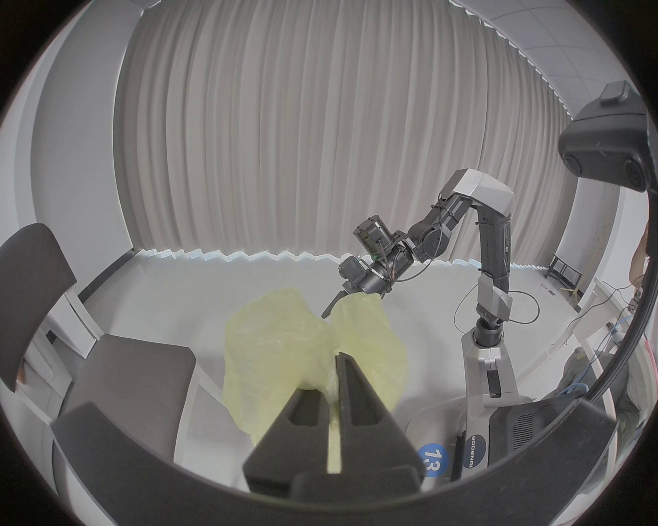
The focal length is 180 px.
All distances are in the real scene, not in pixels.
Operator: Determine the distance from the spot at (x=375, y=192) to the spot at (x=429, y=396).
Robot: 4.5 ft
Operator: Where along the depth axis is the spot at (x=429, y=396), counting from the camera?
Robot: 2.1 ft from the camera.
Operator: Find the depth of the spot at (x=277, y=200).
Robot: That's 4.3 ft.
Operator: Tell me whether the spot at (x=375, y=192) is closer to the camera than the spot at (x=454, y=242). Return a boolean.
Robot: True
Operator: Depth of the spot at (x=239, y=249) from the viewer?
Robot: The depth is 4.9 ft.
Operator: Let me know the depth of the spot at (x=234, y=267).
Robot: Roughly 4.4 ft.
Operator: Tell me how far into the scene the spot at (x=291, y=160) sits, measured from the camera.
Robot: The camera is 3.8 ft from the spot at (x=291, y=160).
